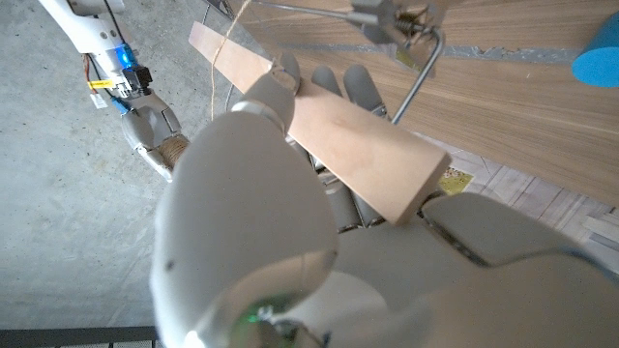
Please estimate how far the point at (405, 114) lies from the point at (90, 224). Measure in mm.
1284 mm
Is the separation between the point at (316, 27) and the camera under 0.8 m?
yes
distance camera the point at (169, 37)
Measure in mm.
807 mm
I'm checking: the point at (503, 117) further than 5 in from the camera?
yes
